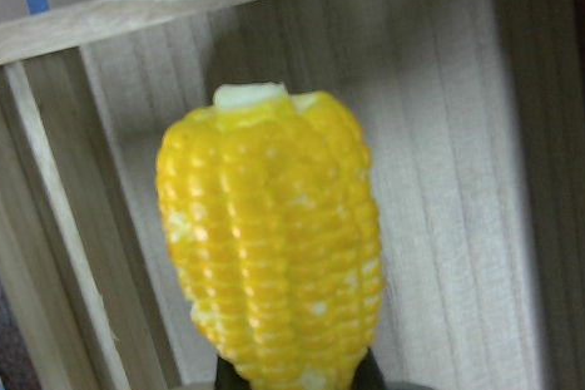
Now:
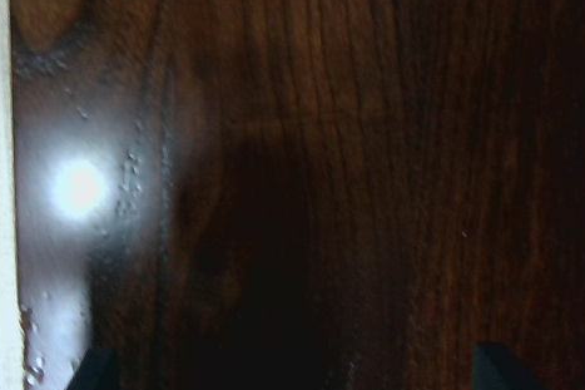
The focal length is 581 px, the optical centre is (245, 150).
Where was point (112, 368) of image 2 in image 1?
on the gripper
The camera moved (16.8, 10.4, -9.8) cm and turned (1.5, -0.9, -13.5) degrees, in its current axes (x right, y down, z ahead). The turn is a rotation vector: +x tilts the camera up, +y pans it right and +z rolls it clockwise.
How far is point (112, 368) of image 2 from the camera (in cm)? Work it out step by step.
In image 1: it moves with the camera, so can't triangulate
Depth ≈ 14.1 cm
